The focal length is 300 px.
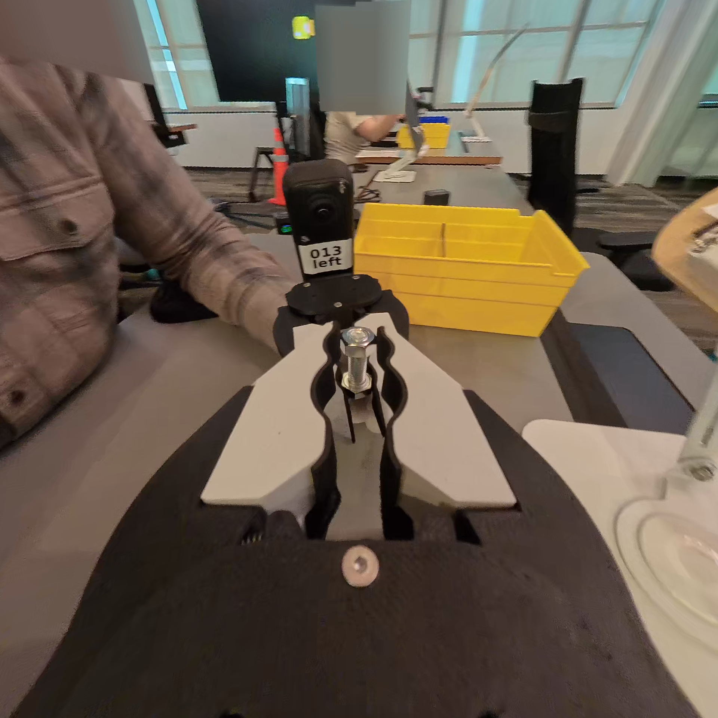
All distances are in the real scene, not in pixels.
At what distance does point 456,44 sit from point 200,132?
3.714 m

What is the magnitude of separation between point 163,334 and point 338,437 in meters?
0.293

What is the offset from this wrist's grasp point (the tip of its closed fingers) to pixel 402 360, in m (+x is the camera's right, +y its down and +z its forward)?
(0.015, 0.015, -0.045)

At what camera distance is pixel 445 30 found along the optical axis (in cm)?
363.9

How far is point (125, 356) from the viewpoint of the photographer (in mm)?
371

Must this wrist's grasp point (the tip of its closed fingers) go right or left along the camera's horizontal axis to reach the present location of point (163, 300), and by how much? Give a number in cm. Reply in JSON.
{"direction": "left", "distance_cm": 28.3}

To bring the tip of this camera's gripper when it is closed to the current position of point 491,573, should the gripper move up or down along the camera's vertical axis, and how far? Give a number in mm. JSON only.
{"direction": "down", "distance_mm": 50}

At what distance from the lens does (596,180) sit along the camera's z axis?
13.348ft

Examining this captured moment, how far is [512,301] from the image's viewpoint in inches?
14.15

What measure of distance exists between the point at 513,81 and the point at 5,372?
17.913 ft

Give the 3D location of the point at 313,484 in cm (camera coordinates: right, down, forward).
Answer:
(-1.0, 2.9, 6.9)

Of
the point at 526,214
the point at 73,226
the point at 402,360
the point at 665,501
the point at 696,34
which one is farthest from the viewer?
the point at 696,34

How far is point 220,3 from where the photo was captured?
2752mm

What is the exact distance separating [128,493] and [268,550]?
0.267 m

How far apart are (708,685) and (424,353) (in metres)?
0.295

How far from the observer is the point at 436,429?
8.0 cm

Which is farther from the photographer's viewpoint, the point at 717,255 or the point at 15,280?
the point at 15,280

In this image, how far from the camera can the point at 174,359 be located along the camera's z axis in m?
0.366

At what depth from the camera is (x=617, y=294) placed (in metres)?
0.471

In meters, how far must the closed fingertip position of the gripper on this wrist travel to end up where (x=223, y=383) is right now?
0.241

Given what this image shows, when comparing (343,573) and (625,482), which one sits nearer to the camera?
(343,573)

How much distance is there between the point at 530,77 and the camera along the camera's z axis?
374.1 cm

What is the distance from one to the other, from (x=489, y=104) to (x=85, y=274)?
5.292 m

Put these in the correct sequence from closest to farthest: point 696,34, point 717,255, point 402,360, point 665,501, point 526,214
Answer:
point 402,360, point 717,255, point 665,501, point 526,214, point 696,34

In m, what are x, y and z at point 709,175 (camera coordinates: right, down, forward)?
(4.306, -2.253, 3.700)

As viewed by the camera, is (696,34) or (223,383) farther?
(696,34)

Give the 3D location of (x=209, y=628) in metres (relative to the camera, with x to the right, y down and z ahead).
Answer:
(-0.021, 0.038, 0.043)
